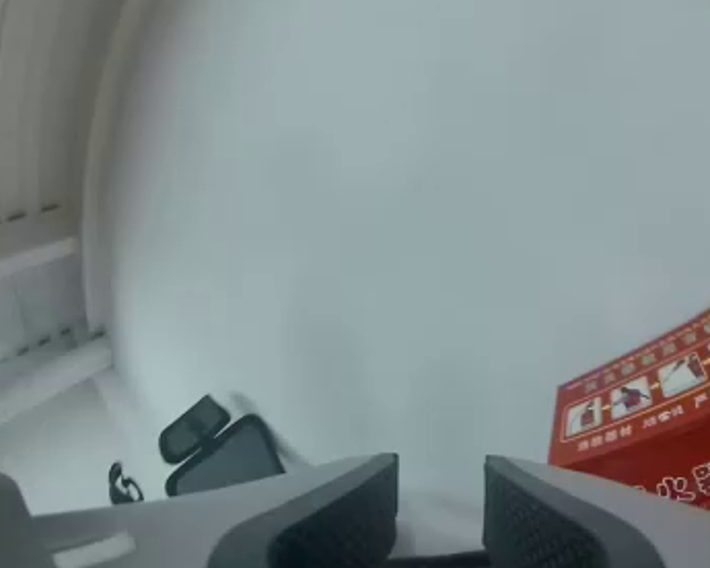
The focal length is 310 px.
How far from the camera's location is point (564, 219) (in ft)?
0.94

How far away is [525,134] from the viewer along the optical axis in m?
0.30

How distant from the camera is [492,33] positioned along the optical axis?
1.014 feet

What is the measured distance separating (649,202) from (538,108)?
0.536 feet

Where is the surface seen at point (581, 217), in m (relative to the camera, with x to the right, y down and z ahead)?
(0.238, -0.080, 0.276)

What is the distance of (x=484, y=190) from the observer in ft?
1.11

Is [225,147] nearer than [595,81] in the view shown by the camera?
No

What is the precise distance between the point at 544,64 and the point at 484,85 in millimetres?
75

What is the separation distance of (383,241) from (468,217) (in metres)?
0.12

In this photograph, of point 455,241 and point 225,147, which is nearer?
point 455,241

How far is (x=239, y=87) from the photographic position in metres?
0.59

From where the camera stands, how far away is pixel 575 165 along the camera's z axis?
0.896 ft

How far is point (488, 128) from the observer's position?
328mm

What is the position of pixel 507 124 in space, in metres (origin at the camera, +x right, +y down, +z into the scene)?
(0.165, -0.191, 0.314)

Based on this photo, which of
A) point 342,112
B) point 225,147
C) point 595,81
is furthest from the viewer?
point 225,147

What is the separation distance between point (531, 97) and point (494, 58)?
7.2cm

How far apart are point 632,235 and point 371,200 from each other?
33.3 cm

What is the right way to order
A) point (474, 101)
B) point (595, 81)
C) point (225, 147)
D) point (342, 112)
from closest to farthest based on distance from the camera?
point (595, 81) → point (474, 101) → point (342, 112) → point (225, 147)

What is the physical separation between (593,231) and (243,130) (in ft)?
2.02

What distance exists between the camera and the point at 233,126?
2.000ft

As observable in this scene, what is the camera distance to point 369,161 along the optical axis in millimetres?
432

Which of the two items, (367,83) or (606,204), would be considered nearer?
(606,204)

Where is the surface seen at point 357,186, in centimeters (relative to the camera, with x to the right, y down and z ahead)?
(0.0, -14.0, 44.9)
